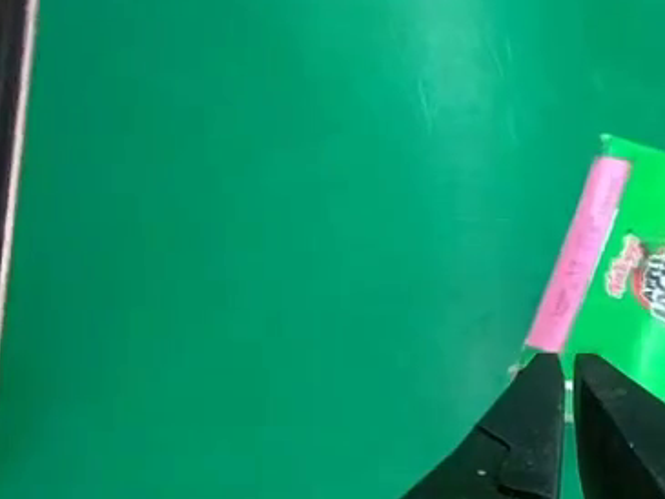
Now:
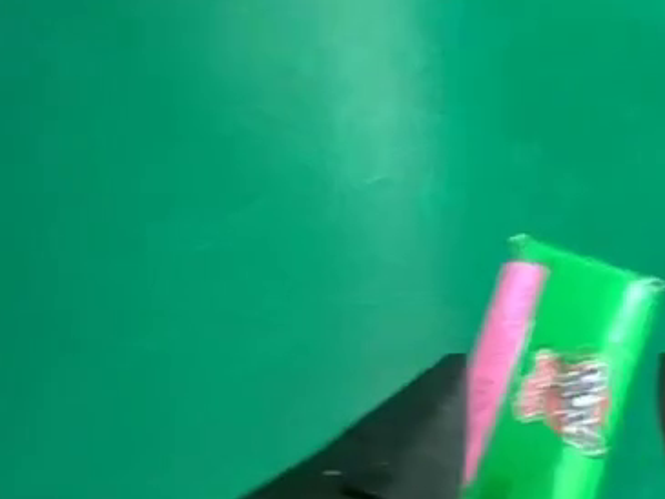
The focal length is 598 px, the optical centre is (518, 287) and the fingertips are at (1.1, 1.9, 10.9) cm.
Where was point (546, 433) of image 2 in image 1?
[634, 308]
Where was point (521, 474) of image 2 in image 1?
[610, 344]
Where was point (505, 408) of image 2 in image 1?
[595, 286]
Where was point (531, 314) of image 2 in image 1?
[617, 203]
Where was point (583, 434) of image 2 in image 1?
out of view
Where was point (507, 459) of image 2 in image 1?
[597, 331]
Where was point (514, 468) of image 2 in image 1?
[604, 339]
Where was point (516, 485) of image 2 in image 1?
[605, 354]
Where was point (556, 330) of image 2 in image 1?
[641, 218]
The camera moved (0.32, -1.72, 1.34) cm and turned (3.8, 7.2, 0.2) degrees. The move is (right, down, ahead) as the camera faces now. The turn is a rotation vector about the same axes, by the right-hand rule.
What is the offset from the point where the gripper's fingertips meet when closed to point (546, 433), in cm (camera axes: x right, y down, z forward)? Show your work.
Match in image 1: (634, 308)
Lens distortion: small
Corrected for the turn = (634, 308) rotated by (-3.8, -7.2, -0.2) degrees = (558, 347)
Disparity in y = 347 - 433 = -86 px
Pixels from centre = 347 - 287 = 60 px
Depth = (focal length · move down - pixels from centre · move ahead) / disparity = (598 · (-1.72) - 60 · 1.34) / (-86) = (-1028.56 - 80.4) / (-86) = -1108.96 / (-86) = 12.9 cm
Right of the camera = (x - centre x) · depth / focal length = (546 - 518) · 12.9 / 598 = 0.6 cm
Down from the camera = (y - centre y) · depth / focal length = (433 - 287) · 12.9 / 598 = 3.1 cm
Offset = (right, down, depth) - fingertips = (0.6, 3.1, 12.9) - (1.1, 1.9, 10.9) = (-0.5, 1.2, 2.0) cm
Is that point where the fingertips would close? no
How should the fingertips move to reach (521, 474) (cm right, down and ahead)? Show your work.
Match in image 1: (610, 344)
Lens distortion: small
Corrected for the turn = (610, 344) rotated by (-3.8, -7.2, -0.2) degrees = (535, 383)
Disparity in y = 383 - 474 = -91 px
Pixels from centre = 383 - 287 = 96 px
Depth = (focal length · move down - pixels from centre · move ahead) / disparity = (598 · (-1.72) - 96 · 1.34) / (-91) = (-1028.56 - 128.64) / (-91) = -1157.2 / (-91) = 12.7 cm
Right of the camera = (x - centre x) · depth / focal length = (521 - 518) · 12.7 / 598 = 0.1 cm
Down from the camera = (y - centre y) · depth / focal length = (474 - 287) · 12.7 / 598 = 4.0 cm
Offset = (right, down, depth) - fingertips = (0.1, 4.0, 12.7) - (1.1, 1.9, 10.9) = (-1.0, 2.1, 1.8) cm
Is that point where the fingertips would close? no
